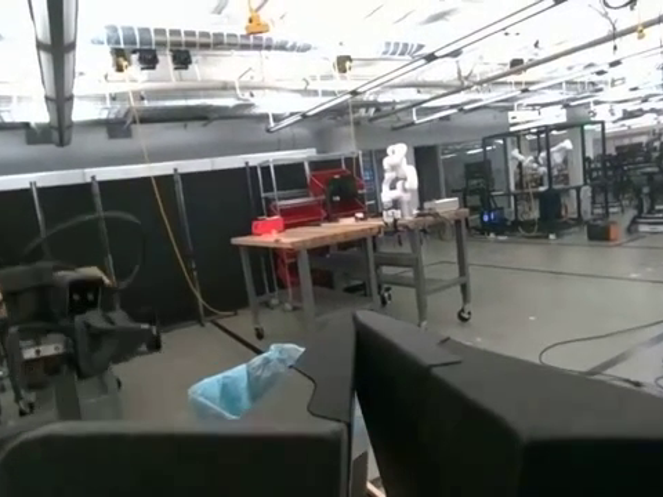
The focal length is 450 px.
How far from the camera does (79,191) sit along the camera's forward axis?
4463mm

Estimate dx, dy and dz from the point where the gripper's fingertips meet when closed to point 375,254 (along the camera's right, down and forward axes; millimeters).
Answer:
(362, 34, 3739)

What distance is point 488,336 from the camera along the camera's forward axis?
3.605 meters

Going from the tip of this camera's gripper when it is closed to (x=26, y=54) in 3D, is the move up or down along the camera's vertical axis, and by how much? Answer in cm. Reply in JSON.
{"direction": "up", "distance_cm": 152.4}

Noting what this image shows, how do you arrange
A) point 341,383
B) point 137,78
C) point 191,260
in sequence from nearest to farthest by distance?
point 341,383 < point 137,78 < point 191,260

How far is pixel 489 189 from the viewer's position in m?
6.221

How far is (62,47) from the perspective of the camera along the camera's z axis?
2637 millimetres

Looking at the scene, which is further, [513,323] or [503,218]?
[503,218]

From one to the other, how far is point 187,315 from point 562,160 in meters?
5.196

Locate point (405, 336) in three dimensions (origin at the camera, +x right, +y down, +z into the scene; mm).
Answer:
(14, 17, 86)

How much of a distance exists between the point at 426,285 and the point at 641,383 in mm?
1603

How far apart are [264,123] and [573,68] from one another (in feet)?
12.717

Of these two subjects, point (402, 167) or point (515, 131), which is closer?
point (402, 167)

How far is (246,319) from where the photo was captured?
191.88 inches

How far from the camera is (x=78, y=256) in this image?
4.258 meters

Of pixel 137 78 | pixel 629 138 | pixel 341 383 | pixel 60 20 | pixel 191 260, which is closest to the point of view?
pixel 341 383

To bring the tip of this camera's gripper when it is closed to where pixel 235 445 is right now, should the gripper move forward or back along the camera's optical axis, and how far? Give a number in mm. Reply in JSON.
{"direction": "back", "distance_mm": 74}

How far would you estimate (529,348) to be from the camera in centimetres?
328.7

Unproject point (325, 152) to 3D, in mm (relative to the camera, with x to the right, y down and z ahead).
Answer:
(-86, -1246, 5828)

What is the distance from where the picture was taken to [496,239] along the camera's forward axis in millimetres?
6462

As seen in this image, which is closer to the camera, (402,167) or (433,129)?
(402,167)

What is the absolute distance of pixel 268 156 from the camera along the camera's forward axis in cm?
550.3

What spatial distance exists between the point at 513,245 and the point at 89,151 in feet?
18.520

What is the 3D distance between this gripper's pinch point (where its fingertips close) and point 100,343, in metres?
0.455

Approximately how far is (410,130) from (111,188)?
3.763 m

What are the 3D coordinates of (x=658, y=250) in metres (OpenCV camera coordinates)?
(3.807, 0.024, 5.379)

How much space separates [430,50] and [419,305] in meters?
2.750
